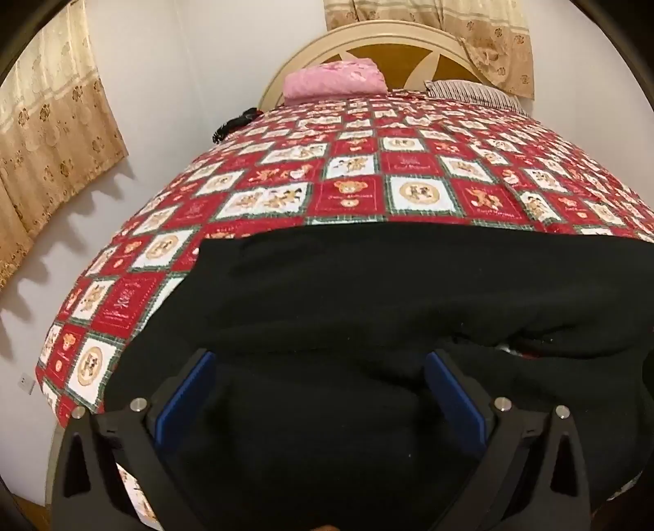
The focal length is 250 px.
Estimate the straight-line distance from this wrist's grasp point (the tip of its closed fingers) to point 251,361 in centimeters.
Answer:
4.5

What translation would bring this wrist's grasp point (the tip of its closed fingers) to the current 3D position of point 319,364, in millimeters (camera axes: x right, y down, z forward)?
(0, 12, 1)

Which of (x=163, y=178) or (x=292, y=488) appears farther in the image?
(x=163, y=178)

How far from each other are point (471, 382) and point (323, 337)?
8.4cm

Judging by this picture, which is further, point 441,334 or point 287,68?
point 287,68

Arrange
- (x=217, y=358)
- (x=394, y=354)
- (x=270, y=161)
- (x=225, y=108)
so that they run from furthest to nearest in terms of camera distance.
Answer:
(x=225, y=108), (x=270, y=161), (x=217, y=358), (x=394, y=354)

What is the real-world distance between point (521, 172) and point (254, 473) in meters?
0.518

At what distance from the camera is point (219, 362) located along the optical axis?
0.467ft

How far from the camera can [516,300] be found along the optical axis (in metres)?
0.127

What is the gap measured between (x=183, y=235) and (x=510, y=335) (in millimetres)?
375

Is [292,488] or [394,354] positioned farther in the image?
[394,354]

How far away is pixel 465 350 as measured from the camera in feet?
0.380

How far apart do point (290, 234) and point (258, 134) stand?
0.650 m

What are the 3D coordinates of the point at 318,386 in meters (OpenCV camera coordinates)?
(-0.001, 0.056, 0.122)

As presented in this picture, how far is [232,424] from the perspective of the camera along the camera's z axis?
0.356 feet

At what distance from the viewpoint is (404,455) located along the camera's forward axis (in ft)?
0.291

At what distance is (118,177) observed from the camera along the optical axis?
37.59 inches

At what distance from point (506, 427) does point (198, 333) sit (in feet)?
0.600

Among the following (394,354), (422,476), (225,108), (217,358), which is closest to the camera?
(422,476)

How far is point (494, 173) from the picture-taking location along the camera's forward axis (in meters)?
0.298

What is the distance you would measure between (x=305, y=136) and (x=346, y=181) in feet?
1.072

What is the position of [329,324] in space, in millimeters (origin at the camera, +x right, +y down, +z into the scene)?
(5, 26, 141)

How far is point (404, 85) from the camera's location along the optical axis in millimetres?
1193

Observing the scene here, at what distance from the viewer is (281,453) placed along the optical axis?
0.097 meters

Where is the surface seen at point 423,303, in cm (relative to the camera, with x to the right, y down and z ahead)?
(6.0, 1.5, 13.7)

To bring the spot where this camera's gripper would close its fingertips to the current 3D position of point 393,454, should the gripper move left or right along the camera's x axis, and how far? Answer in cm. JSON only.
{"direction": "right", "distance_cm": 3.4}

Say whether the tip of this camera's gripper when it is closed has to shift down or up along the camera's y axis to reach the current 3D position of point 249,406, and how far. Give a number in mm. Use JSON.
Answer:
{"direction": "down", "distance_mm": 32}
